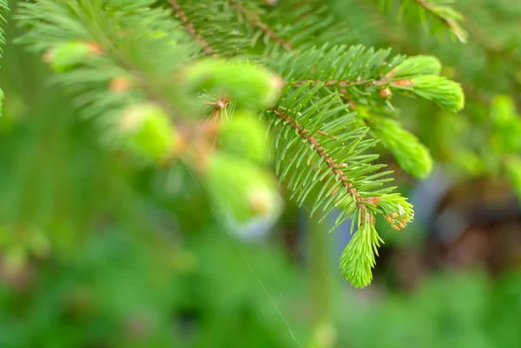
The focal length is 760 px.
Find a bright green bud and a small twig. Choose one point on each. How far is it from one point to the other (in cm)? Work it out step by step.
Bright green bud: pixel (236, 82), depth ≈ 20.8 cm
Small twig: pixel (325, 157), depth ≈ 25.9 cm
Offset across the image ≈ 3.4 cm
Depth offset = 25.9 - 20.8 = 5.1 cm
Total distance = √(offset across the image² + depth offset²) = √(3.4² + 5.1²) = 6.1 cm
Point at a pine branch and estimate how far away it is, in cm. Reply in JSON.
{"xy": [368, 75], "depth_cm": 28.6}
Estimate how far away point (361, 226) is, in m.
0.250
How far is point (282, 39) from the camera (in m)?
0.322
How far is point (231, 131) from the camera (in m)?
0.200
